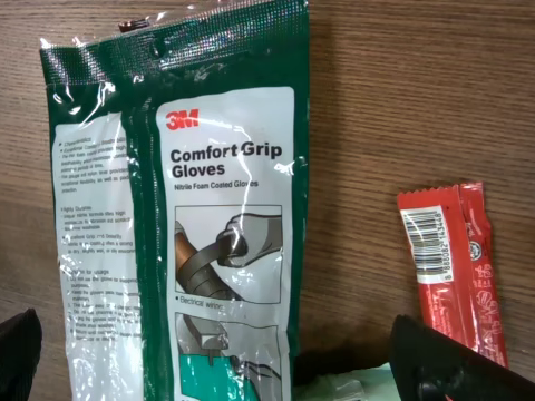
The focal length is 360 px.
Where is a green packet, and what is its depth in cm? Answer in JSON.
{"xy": [177, 98], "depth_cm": 16.0}
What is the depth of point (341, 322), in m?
0.173
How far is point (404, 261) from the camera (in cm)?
16.5
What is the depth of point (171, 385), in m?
0.167
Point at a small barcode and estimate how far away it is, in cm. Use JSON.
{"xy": [425, 224], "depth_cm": 15.2}
